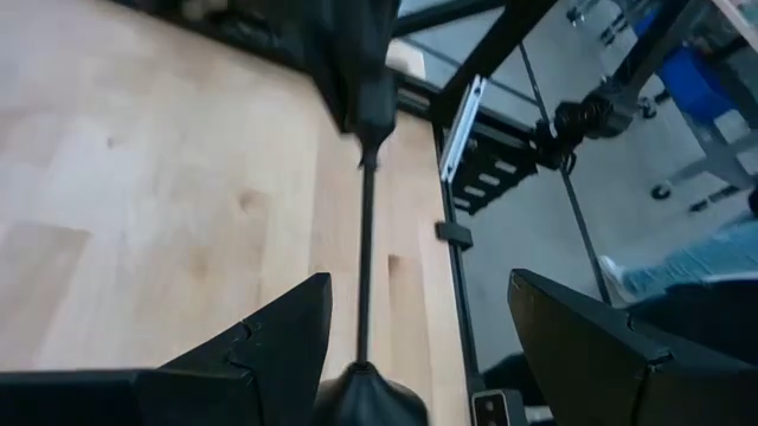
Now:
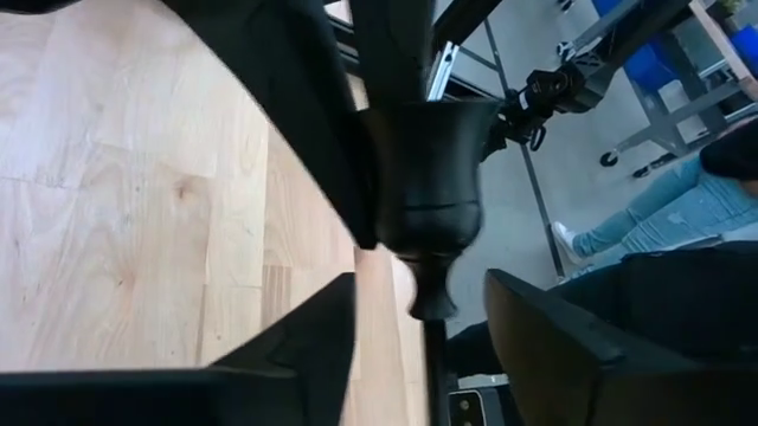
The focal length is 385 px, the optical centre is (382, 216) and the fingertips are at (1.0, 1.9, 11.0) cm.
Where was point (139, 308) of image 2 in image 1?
[209, 296]
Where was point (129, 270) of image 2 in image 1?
[202, 264]
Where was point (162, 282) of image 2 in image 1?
[228, 276]
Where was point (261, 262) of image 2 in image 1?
[307, 264]
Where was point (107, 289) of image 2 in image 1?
[184, 279]
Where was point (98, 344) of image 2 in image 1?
[178, 323]
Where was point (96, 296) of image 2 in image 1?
[176, 284]
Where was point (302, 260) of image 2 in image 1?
[342, 266]
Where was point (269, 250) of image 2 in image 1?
[314, 255]
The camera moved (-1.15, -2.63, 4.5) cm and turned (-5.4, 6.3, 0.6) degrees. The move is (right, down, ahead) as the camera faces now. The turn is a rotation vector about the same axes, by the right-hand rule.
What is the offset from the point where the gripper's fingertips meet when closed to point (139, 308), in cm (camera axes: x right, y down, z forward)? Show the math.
Same point in image 1: (209, 296)
Lens distortion: small
Without the rotation = (209, 296) rotated by (5.4, -6.3, -0.6) degrees = (159, 264)
Disparity in y = 264 − 308 = -44 px
Pixels from centre = 264 − 216 = 48 px
Depth = (focal length × move down − pixels from centre × move ahead) ÷ disparity = (385 × (-2.63) − 48 × 4.5) ÷ (-44) = (-1012.55 − 216) ÷ (-44) = -1228.55 ÷ (-44) = 27.9 cm
Right of the camera ≈ -17.8 cm
Down from the camera ≈ 6.8 cm
Offset = (right, down, depth) − fingertips = (-17.8, 6.8, 27.9) − (1.0, 1.9, 11.0) = (-18.8, 4.9, 16.9) cm
Between the fingers? no
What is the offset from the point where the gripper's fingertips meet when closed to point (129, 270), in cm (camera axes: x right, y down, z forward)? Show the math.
Same point in image 1: (202, 264)
Lens distortion: small
Without the rotation = (202, 264) rotated by (5.4, -6.3, -0.6) degrees = (149, 231)
Disparity in y = 231 − 270 = -39 px
Pixels from centre = 231 − 216 = 15 px
Depth = (focal length × move down − pixels from centre × move ahead) ÷ disparity = (385 × (-2.63) − 15 × 4.5) ÷ (-39) = (-1012.55 − 67.5) ÷ (-39) = -1080.05 ÷ (-39) = 27.7 cm
Right of the camera ≈ -18.4 cm
Down from the camera ≈ 3.9 cm
Offset = (right, down, depth) − fingertips = (-18.4, 3.9, 27.7) − (1.0, 1.9, 11.0) = (-19.4, 2.0, 16.7) cm
Between the fingers? no
